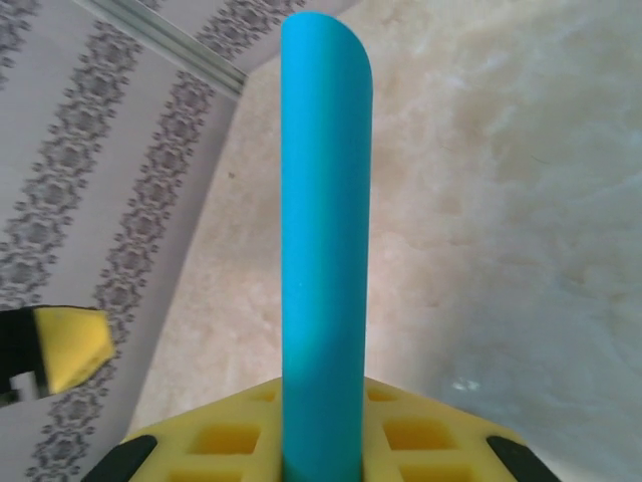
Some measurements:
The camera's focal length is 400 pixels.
Camera-to-surface at (65,40) range? A rough figure will do. -> Roughly 579 mm.
Would you say the surface at (179,253) is behind the surface at (453,177), depth-wise, from the camera's view? Answer yes or no. -> Yes.
farther from camera: the surface at (65,317) than the surface at (237,48)? Answer yes or no. -> No.
What's the range from the camera to the surface at (391,280)? A rough figure will do. -> Roughly 307 mm.
Give me the direct distance from the surface at (65,40) to the surface at (65,317). A rough figure will do. -> Roughly 527 mm.
Give me the depth of the surface at (433,435). A rough figure will do. -> Roughly 70 mm.
In the actual world, the surface at (237,48) is how far from the surface at (179,253)? A rough figure will do. -> Roughly 365 mm.
How far is the surface at (453,177) to the surface at (391,280)? A rough figure will do. -> Roughly 91 mm.
